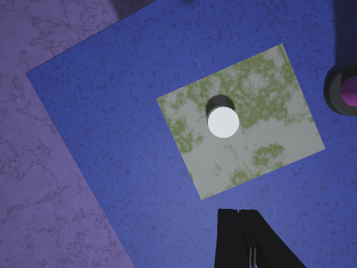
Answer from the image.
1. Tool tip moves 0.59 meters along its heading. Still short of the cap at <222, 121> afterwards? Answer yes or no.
No
